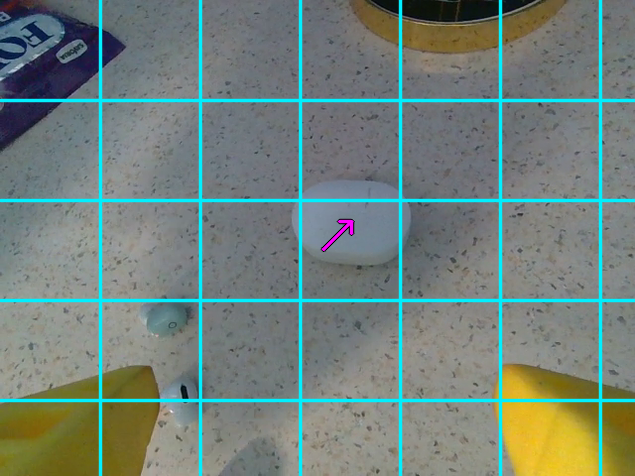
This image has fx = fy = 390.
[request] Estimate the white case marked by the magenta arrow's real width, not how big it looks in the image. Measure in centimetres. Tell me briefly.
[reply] 5.8 cm wide.
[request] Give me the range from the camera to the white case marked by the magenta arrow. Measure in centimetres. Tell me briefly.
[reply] Estimated at 18.8 cm.
